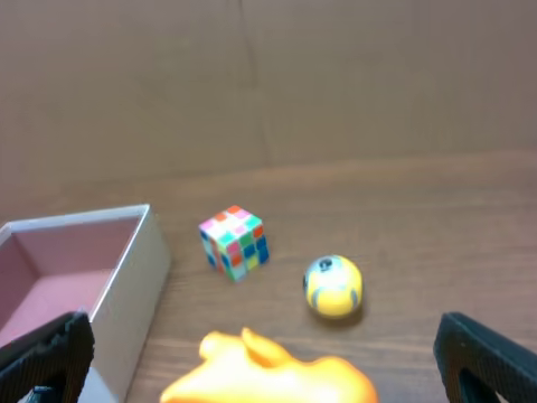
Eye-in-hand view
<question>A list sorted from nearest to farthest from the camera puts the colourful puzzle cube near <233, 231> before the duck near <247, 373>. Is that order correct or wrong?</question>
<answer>wrong</answer>
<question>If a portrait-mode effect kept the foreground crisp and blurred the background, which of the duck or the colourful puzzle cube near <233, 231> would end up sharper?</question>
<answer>the duck</answer>
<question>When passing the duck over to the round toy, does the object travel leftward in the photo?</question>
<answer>no</answer>
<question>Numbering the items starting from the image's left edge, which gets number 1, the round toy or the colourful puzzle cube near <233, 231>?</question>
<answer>the colourful puzzle cube</answer>
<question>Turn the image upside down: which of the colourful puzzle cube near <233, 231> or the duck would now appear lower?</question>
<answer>the colourful puzzle cube</answer>
